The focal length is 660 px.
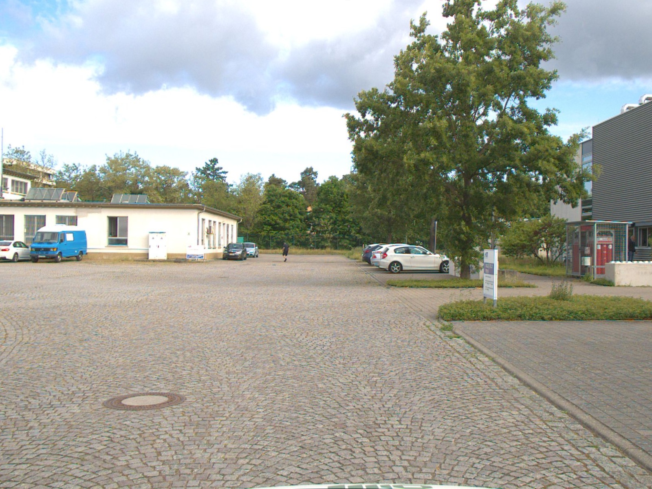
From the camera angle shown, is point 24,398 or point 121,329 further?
point 121,329

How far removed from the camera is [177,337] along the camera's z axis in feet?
35.7

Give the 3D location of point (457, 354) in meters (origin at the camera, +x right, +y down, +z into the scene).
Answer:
(1.82, 1.45, 9.07)

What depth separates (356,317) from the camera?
1359 centimetres

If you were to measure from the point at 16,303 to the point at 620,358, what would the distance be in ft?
48.1

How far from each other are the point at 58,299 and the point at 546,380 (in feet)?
47.3

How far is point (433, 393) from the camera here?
6813 mm

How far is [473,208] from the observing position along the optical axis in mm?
22996

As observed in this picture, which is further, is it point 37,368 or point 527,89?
point 527,89

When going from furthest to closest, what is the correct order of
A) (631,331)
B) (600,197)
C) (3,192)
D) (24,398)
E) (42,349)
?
(3,192), (600,197), (631,331), (42,349), (24,398)

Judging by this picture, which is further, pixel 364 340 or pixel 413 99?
pixel 413 99

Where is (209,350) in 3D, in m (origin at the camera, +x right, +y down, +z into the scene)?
(-1.68, 1.45, 9.51)

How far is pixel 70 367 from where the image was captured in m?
8.34

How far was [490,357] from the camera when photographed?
344 inches

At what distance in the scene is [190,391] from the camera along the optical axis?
7031 millimetres

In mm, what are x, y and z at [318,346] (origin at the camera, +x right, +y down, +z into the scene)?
(-120, 1453, 9860)

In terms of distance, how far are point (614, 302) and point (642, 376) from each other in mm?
7064

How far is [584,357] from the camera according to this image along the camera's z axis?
866 cm

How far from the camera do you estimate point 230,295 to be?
750 inches

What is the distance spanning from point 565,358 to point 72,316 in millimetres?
10220

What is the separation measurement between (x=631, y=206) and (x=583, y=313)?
26.6 m

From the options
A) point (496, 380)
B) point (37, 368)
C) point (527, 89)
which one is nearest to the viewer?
point (496, 380)

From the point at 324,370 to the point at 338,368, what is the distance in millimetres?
218
